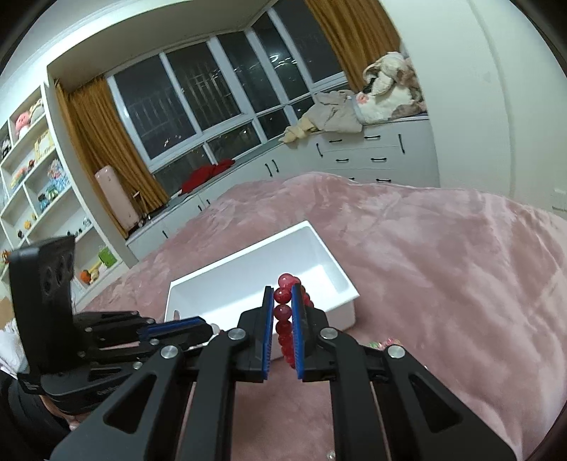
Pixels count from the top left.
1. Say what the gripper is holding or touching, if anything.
It appears to be holding a string of red beads between its fingers.
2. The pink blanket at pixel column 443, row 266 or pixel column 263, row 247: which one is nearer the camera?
The pink blanket at pixel column 443, row 266.
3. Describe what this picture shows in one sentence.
A black gripper reaches over a pink, plush-looking cover with a white open box and some beaded items on it, in a room with slanted windows, brown curtains, white cabinets and shelves.
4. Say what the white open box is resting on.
The white box is on the pink, plush-looking cover.
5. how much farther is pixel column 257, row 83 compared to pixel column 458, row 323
About 2.07 meters.
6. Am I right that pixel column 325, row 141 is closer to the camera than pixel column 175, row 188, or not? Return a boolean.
True
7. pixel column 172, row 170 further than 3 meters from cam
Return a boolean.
False
